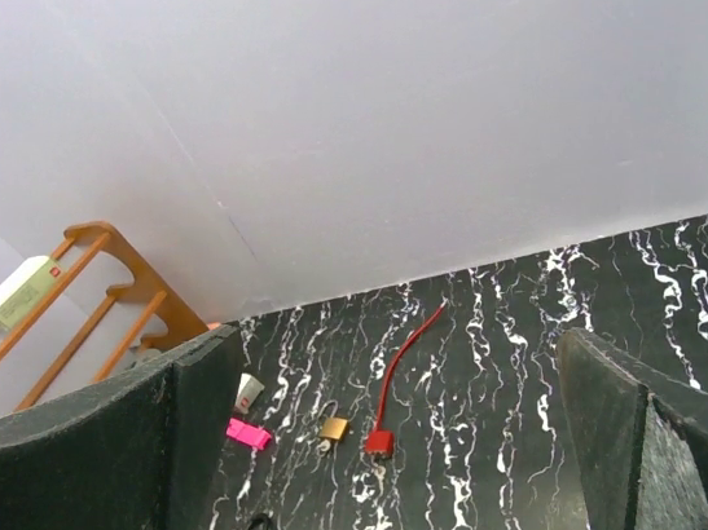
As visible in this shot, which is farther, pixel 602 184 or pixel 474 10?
pixel 602 184

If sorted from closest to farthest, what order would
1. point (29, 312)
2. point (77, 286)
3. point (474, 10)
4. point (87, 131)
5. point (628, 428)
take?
point (628, 428) → point (474, 10) → point (29, 312) → point (87, 131) → point (77, 286)

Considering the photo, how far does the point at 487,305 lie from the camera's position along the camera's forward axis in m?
0.849

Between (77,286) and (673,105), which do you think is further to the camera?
(77,286)

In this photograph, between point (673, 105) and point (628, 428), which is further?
point (673, 105)

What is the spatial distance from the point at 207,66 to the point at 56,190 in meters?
0.380

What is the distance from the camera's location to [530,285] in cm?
84.2

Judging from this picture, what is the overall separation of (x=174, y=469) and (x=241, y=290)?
3.230 ft

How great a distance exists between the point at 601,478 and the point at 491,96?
71.3 cm

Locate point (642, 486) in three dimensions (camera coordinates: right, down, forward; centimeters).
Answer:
(4.8, 3.7, 8.7)

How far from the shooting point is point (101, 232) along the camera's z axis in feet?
3.005

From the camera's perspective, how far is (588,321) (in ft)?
2.430

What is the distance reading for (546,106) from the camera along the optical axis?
0.744m

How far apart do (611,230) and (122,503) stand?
34.36 inches

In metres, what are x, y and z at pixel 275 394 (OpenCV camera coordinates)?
(-0.123, 0.209, 0.920)

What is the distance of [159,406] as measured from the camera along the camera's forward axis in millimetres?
107

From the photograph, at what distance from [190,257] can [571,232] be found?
664 millimetres

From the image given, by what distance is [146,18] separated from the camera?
777mm

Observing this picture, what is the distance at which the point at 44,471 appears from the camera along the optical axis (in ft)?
0.251

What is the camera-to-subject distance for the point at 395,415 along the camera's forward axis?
30.67 inches

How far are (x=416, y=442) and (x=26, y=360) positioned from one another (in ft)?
2.382

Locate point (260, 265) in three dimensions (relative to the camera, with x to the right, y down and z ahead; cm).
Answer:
(-16.2, 0.2, 103.3)

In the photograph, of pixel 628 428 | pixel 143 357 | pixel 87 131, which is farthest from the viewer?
pixel 143 357
